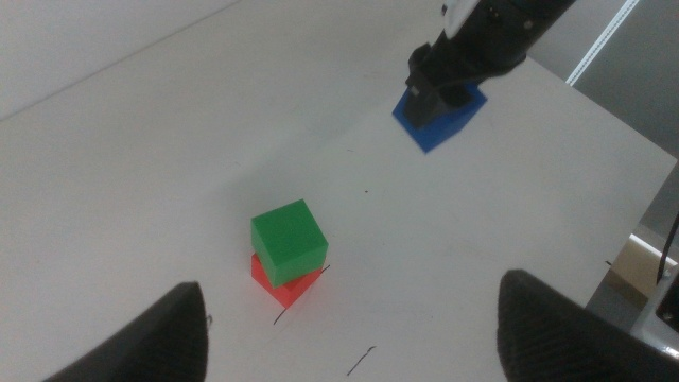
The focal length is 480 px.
Q: I want to know how far pixel <482, 246> is from the camera. Roughly is fine. Reply in plain English.
A: It's roughly 0.55 m from the lens.
Q: Now find how far pixel <482, 246> is from pixel <606, 207>. Roughly is fine. Reply in plain English.
A: Roughly 0.18 m in a straight line.
Q: whats closer to the camera pixel <346, 136> or pixel <293, 287>
Reply in plain English.
A: I'd say pixel <293, 287>.
